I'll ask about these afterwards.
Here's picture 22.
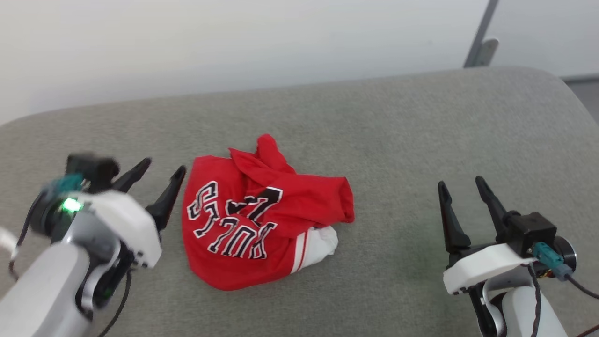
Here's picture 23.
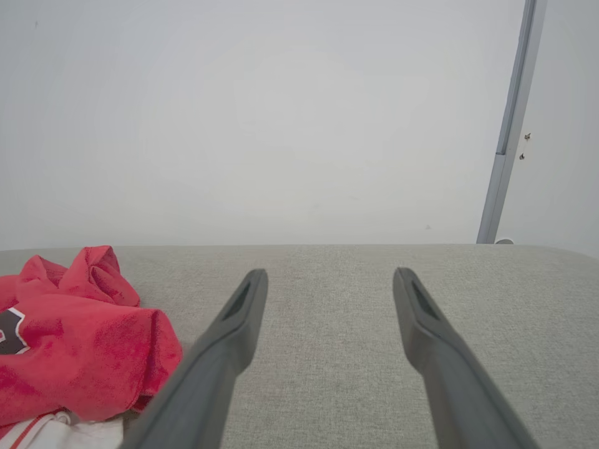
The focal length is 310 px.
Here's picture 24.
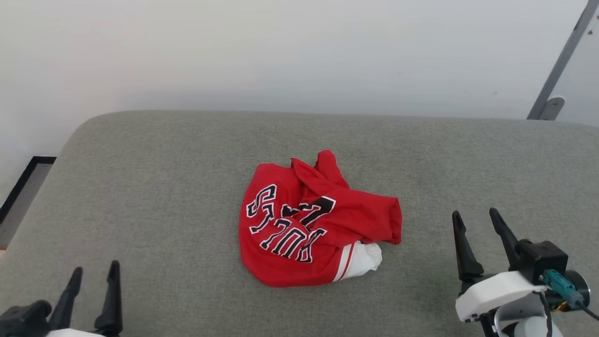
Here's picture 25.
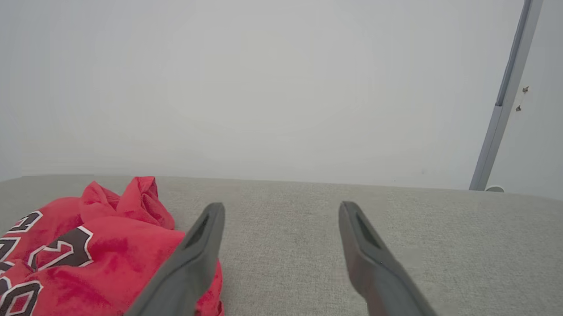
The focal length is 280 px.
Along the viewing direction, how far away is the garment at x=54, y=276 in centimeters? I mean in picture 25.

20.4

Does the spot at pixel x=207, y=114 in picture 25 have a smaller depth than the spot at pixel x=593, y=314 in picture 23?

Nope.

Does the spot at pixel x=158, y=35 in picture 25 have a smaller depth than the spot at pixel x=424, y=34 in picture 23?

Nope.

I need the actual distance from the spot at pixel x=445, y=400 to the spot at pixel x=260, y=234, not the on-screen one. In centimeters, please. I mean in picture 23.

59.7

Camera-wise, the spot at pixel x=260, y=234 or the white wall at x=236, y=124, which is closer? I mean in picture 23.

white wall at x=236, y=124

